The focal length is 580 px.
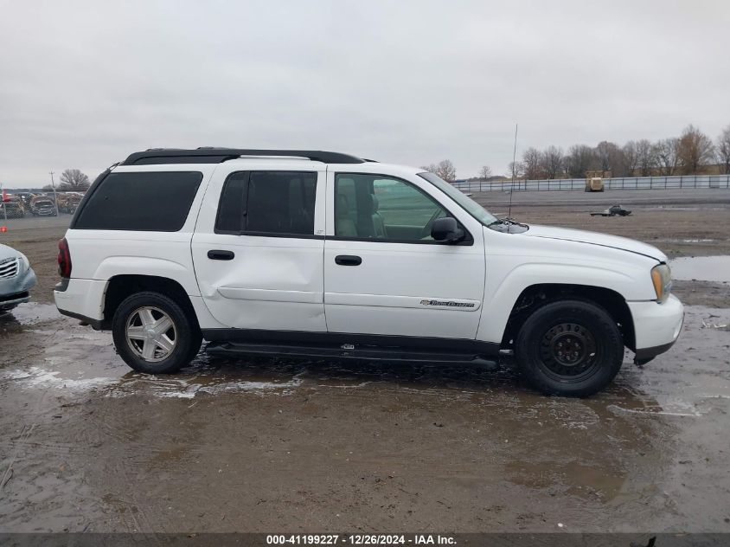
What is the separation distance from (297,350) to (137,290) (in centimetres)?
175

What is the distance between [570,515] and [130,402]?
3.51m

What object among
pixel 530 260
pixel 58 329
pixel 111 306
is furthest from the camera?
pixel 58 329

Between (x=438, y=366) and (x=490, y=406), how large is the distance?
781mm

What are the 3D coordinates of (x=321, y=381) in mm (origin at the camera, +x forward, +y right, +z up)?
(5257, -397, -979)

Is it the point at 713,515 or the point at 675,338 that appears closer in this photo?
the point at 713,515

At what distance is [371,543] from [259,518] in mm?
641

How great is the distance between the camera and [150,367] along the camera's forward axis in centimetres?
545

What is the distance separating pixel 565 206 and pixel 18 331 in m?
27.3

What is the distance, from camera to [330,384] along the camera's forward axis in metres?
5.16

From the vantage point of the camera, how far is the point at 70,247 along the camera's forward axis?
5428 millimetres

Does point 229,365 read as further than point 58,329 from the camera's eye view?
No

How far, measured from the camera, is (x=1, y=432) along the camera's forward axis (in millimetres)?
4286

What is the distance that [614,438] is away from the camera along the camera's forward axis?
4037 millimetres

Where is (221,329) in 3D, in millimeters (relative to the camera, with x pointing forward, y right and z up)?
(5247, -1299, -506)

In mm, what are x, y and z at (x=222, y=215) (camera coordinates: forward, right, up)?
(5201, -1280, 517)

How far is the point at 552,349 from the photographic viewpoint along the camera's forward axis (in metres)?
4.78

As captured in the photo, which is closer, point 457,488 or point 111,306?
point 457,488

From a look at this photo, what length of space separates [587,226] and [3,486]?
16.9m

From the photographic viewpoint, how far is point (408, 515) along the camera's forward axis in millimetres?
3159

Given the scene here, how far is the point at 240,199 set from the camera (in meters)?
5.20

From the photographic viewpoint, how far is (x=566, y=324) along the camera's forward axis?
15.6 ft

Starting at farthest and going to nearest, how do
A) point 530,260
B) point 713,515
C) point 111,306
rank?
point 111,306, point 530,260, point 713,515
